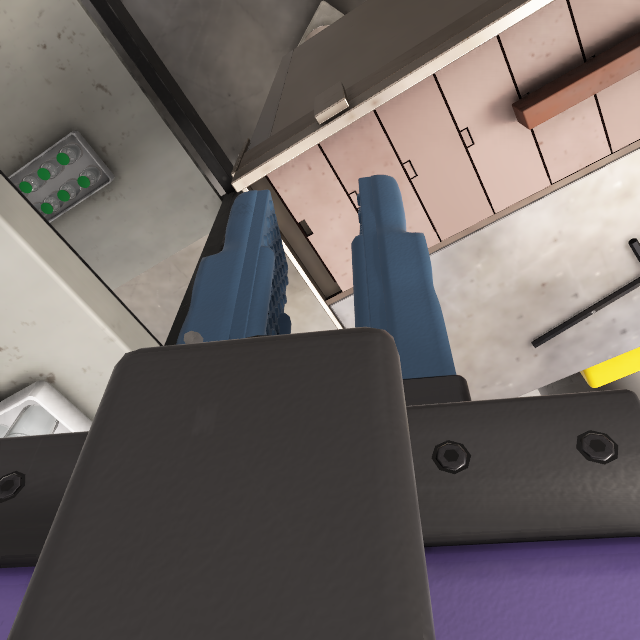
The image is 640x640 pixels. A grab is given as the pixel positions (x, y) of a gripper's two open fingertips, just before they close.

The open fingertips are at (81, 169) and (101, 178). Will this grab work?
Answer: Yes

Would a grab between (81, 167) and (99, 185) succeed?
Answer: Yes

